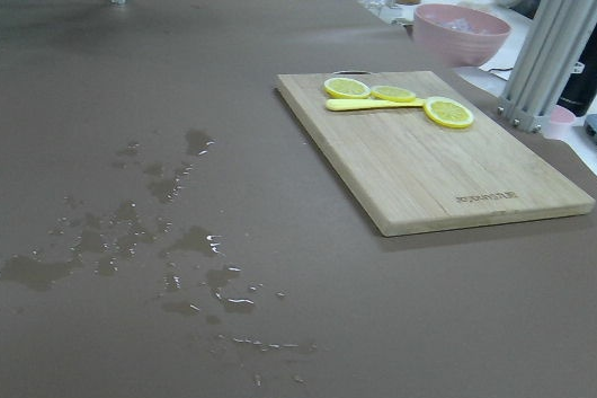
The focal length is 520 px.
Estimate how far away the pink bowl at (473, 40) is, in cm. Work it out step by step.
True size ≈ 17.3 cm
Edge pixels: (413, 30), (502, 42)
Apparent size = √((502 - 413)² + (42 - 30)²) = 90 px
Distance = focal length × true size / apparent size = 520 × 17.3 / 90 = 100.0 cm
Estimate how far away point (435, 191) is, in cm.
51.5
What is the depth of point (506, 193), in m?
0.523
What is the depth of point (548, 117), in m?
0.648
